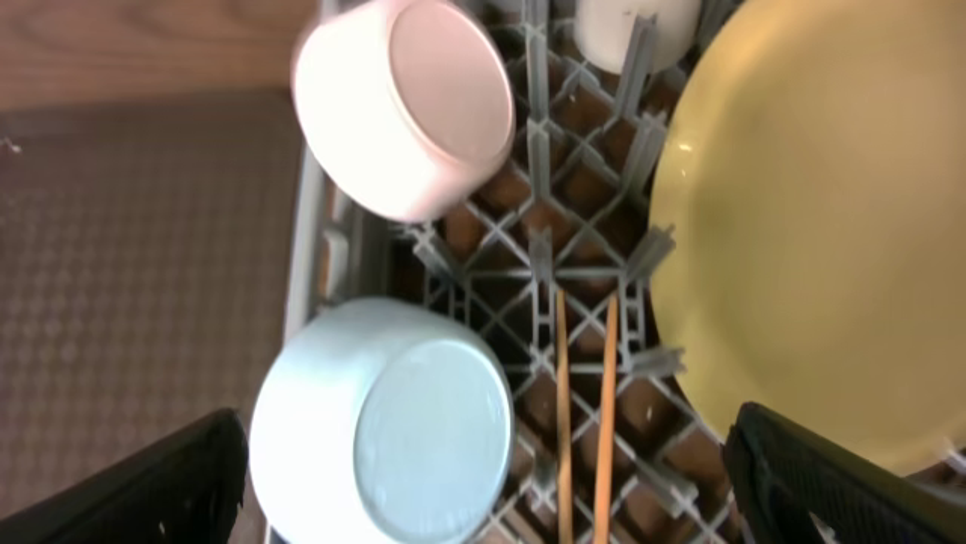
Question: Straight-line distance, gripper fingertips to the chopsticks (meters)? Roughly is fine.
Answer: Approximately 0.18 metres.

Question: How far left/right, up/down and in/out from the fingertips is the white bowl @ <409, 97> (meters)? Roughly is fine.
Answer: 0.03 metres to the left, then 0.05 metres up, then 0.16 metres forward.

Question: Give me the in-plane correction for aiming the gripper at the yellow plate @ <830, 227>. [meters] Roughly is fine.
Answer: 0.14 metres to the right, then 0.01 metres up.

Question: From the camera, how far is the light blue bowl @ <385, 423> (meters)? Roughly is fine.
Answer: Approximately 0.19 metres.

Question: From the wrist cam's point of view, where is the white cup relative to the gripper's aim, horizontally and vertically (meters)? Roughly is fine.
Answer: 0.07 metres to the right, then 0.08 metres up.

Question: By how much, and which way, is the light blue bowl @ <385, 423> off to the side of the gripper (meters)? Roughly is fine.
Answer: 0.04 metres to the left.

